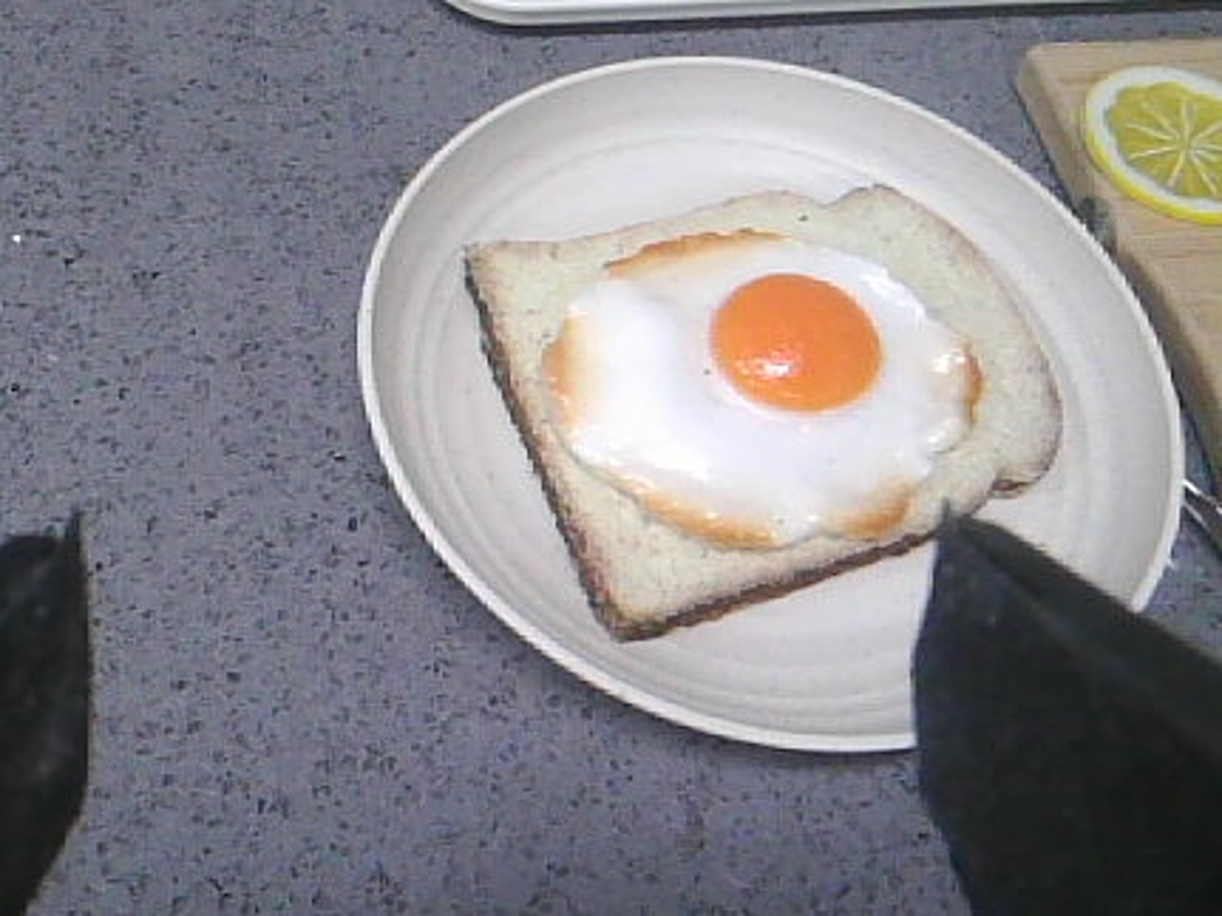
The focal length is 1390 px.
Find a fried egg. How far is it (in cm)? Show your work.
Pixel: (752, 381)
Edge pixels: (604, 272), (912, 494)
Size in pixels = √((912 - 604)² + (494 - 272)²) = 380 px
Physical size ≈ 9.0 cm
Depth = focal length × physical size / size in pixels = 1390 × 9.0 / 380 = 32.9 cm
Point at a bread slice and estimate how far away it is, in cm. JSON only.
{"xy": [650, 574], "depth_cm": 31.0}
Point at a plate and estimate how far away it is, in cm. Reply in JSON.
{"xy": [605, 148], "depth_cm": 39.5}
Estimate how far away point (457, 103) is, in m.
0.42
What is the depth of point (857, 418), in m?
0.33
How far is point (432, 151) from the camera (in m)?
0.40
